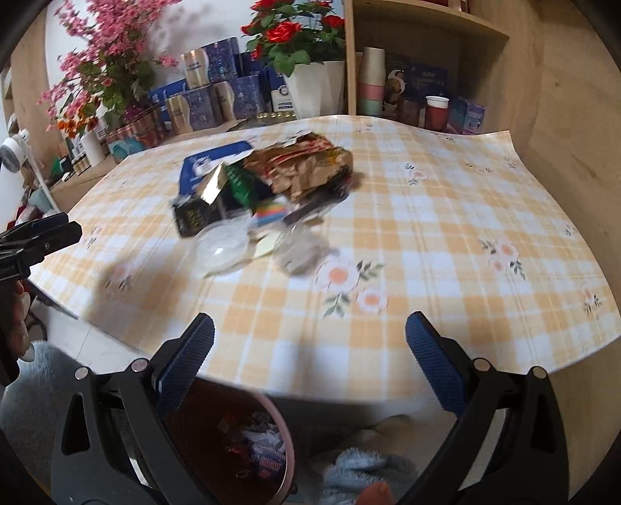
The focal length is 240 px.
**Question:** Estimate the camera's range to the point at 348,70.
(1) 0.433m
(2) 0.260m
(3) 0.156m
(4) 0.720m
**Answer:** 1

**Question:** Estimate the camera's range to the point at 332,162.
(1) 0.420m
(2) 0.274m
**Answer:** 2

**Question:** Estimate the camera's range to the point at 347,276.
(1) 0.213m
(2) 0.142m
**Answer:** 1

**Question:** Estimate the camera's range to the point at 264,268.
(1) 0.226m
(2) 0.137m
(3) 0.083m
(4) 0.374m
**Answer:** 1

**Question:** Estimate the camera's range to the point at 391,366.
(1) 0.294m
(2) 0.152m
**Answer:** 2

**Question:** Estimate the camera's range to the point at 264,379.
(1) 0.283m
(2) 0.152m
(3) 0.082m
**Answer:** 2

